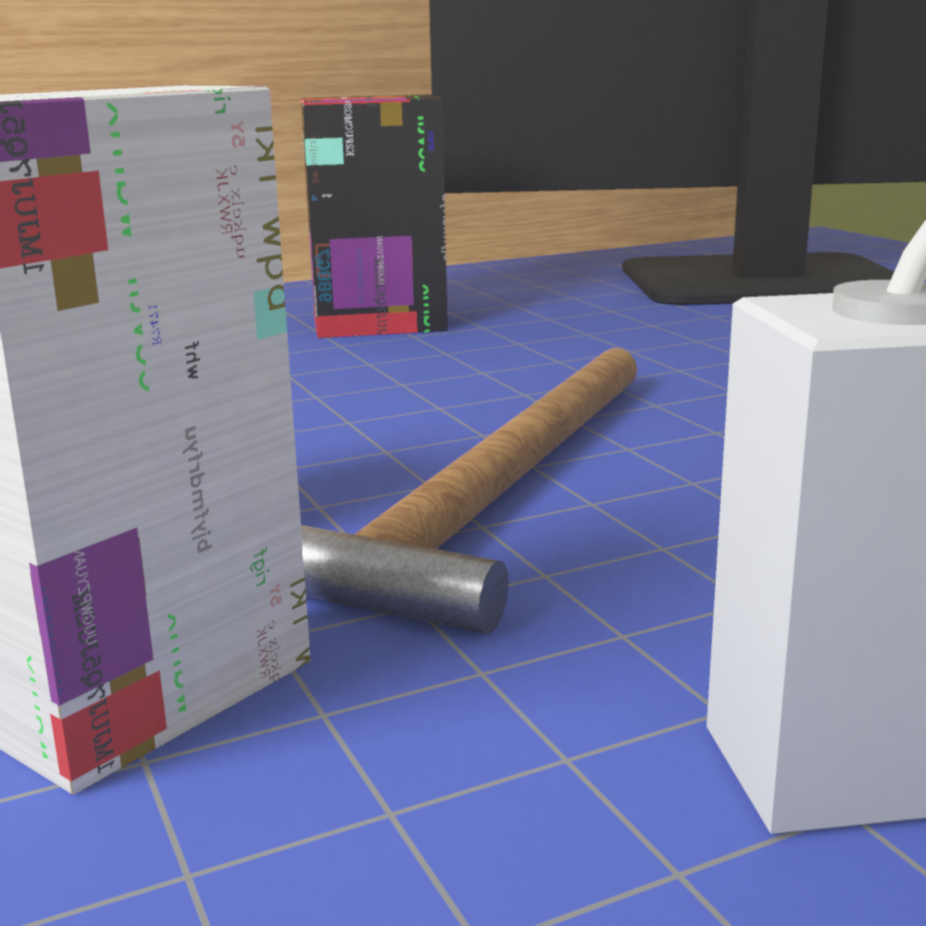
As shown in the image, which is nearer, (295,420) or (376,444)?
(376,444)

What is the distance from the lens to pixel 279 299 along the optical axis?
35.3 cm

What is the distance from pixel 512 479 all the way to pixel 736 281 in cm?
49.2

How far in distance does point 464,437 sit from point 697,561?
187mm

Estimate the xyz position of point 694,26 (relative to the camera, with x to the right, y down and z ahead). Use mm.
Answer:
(185, -348, 923)

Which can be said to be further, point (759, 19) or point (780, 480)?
point (759, 19)

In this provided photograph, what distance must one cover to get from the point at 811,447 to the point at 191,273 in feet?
0.570

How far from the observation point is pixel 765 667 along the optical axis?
0.989 feet

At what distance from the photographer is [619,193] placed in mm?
1305

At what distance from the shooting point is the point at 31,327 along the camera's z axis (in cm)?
28.9

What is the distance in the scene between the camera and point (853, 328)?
0.272 metres

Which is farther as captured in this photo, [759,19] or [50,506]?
[759,19]

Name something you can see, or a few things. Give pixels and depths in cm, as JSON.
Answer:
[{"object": "monitor", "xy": [690, 117], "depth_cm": 94.6}]

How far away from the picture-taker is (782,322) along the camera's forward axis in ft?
0.919

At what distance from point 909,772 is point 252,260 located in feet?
0.758

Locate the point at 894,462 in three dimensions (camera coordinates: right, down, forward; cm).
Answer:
(10.1, 0.0, 27.3)

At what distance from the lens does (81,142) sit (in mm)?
290

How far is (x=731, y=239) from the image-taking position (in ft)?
3.987
